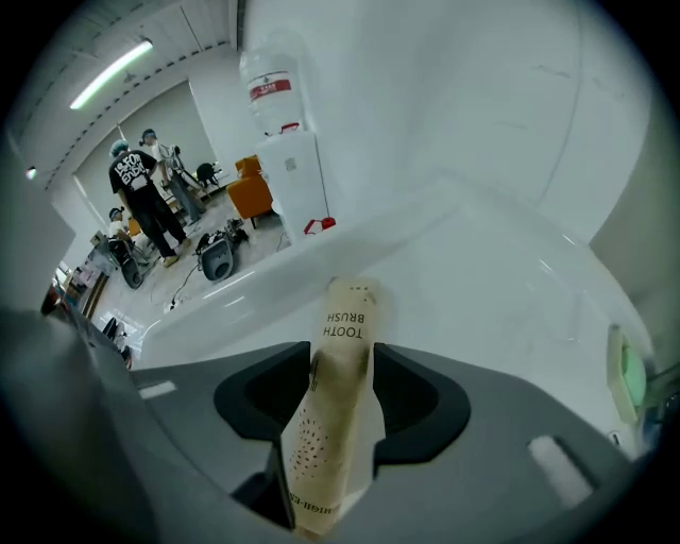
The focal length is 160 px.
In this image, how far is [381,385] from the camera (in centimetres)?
8.1

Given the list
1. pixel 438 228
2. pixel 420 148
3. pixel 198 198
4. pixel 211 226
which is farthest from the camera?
pixel 198 198

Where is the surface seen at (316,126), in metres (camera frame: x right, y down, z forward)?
(-0.118, -0.650, 0.606)

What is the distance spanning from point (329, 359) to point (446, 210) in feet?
0.946

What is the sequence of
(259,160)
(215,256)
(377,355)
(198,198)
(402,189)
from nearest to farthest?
1. (377,355)
2. (402,189)
3. (259,160)
4. (215,256)
5. (198,198)

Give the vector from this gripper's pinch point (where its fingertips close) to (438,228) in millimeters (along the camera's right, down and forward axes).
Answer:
(156, -110, 116)

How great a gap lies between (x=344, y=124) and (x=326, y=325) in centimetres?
61.9

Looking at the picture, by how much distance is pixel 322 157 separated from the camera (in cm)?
71.1

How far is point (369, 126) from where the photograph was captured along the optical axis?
363mm

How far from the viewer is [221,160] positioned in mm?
2870

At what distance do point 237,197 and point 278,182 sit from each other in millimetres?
1065

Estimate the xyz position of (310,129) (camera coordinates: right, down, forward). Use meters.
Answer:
(-0.153, -0.685, 0.651)

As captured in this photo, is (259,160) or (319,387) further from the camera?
(259,160)

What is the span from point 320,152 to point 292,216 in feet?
1.274

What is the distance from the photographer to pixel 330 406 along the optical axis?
3.63 inches

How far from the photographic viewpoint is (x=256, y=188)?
144.8 cm

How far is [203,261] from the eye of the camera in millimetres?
1410

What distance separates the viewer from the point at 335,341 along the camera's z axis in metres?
0.110

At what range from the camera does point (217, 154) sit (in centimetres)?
272.0

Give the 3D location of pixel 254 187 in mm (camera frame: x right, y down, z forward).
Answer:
(-889, -804, 1429)

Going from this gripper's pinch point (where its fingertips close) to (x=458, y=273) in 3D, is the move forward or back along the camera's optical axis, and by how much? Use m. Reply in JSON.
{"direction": "forward", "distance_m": 0.067}

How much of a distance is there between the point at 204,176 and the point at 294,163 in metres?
4.400

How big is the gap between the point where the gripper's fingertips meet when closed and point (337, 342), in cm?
0.5

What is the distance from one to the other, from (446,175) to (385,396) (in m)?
0.362

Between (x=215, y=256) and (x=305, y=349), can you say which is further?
(x=215, y=256)

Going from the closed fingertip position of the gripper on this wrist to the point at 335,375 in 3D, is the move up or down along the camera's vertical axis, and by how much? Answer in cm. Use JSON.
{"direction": "down", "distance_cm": 2.4}

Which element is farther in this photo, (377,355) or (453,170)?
(453,170)
